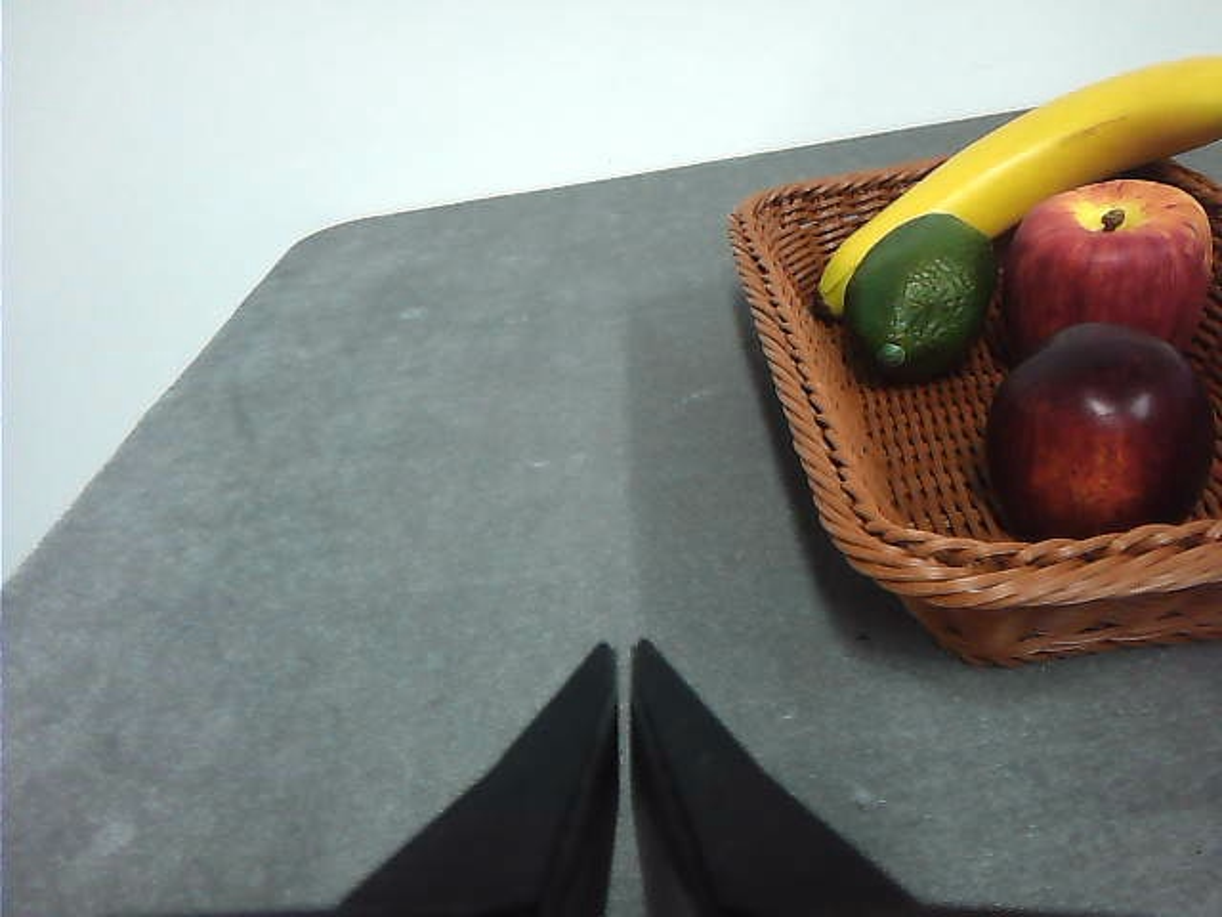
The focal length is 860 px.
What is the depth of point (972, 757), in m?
0.231
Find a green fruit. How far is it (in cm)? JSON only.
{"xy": [919, 295], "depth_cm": 33.4}
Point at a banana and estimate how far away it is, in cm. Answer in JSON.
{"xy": [1131, 119], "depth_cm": 36.1}
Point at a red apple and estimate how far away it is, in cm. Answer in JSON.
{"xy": [1117, 249], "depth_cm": 29.9}
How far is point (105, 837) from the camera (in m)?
0.252
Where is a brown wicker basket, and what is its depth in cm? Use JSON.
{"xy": [892, 453], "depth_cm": 32.8}
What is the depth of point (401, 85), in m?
0.661
